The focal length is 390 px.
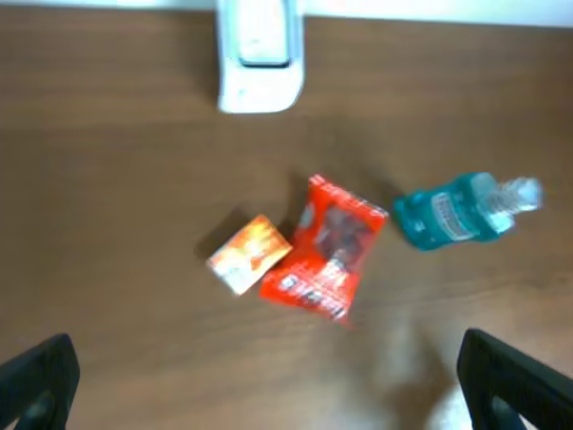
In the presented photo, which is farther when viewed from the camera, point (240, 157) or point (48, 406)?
point (240, 157)

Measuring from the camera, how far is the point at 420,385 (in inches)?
19.16

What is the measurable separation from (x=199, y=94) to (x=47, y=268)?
0.261 m

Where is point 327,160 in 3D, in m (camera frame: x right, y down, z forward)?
(0.053, -0.071, 0.508)

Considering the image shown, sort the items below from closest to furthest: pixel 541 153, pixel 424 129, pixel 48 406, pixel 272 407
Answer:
pixel 48 406 → pixel 272 407 → pixel 424 129 → pixel 541 153

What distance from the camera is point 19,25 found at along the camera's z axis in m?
0.425

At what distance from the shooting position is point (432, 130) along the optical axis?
56.8cm

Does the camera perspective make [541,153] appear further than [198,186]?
Yes

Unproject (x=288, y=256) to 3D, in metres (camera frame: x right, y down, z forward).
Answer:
(0.001, 0.047, 0.440)

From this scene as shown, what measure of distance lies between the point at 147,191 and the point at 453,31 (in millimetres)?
528

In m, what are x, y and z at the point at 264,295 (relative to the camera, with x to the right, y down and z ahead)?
(-0.025, 0.090, 0.433)

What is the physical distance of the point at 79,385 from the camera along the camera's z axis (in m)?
0.378

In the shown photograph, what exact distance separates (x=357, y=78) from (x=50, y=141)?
39.8 centimetres

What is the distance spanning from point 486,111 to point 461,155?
0.094 meters

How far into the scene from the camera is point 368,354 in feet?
1.556

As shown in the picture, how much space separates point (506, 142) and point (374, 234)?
11.63 inches

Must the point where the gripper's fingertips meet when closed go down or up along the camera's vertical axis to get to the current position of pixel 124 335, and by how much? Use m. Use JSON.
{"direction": "down", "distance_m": 0.092}

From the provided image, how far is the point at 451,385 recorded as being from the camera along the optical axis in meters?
0.500

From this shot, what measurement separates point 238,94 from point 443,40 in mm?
365

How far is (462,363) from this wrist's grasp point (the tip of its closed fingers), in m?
0.048

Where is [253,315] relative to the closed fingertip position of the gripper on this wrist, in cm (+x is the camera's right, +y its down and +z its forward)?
(-3.3, 8.1, 34.7)

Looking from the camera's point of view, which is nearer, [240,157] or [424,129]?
[240,157]

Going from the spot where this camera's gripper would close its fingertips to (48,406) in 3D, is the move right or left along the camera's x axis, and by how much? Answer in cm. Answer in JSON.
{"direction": "left", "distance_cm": 4.8}

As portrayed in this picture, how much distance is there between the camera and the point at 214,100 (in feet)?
1.567

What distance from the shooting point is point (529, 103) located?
0.636 m

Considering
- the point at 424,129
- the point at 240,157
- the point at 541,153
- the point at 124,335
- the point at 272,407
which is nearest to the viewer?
the point at 124,335

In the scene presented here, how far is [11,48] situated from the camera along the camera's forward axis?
0.418m
